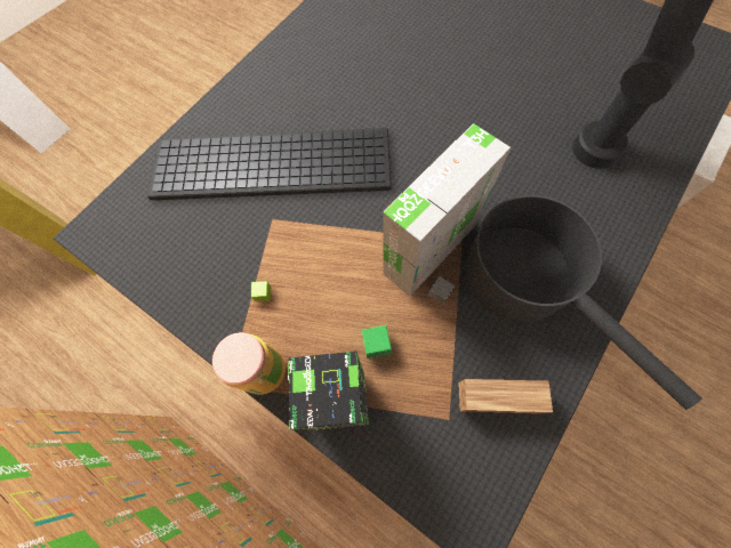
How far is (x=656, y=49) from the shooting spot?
20.68 inches

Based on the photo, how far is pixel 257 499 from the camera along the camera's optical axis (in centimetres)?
131.8

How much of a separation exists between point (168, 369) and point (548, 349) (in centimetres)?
141.6

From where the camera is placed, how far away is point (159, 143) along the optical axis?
756mm

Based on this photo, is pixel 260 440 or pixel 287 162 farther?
pixel 260 440

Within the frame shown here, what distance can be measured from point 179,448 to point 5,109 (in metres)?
1.647

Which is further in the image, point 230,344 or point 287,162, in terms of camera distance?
point 287,162

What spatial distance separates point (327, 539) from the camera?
131.7 centimetres

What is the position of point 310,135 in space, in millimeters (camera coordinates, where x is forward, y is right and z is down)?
(745, -103, -257)

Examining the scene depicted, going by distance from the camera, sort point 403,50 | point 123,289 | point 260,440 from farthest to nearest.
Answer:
point 260,440, point 403,50, point 123,289

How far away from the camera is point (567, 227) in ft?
2.004

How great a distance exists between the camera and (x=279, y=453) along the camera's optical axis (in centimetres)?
141.7

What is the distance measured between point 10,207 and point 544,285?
1.559 m

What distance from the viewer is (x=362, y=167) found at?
71.4 centimetres

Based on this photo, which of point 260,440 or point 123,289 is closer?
point 123,289

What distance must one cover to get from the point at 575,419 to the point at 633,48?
1.161 m

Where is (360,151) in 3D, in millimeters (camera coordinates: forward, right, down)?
(727, -9, -222)

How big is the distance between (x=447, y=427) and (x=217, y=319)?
1.271 feet

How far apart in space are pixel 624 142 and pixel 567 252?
23.5 centimetres

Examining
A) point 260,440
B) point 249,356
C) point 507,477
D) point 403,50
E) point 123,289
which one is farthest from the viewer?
point 260,440

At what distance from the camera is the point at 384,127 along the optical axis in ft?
2.512

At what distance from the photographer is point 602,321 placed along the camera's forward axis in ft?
1.687

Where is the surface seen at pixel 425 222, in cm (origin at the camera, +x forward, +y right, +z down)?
(46.0, 6.9, -5.9)
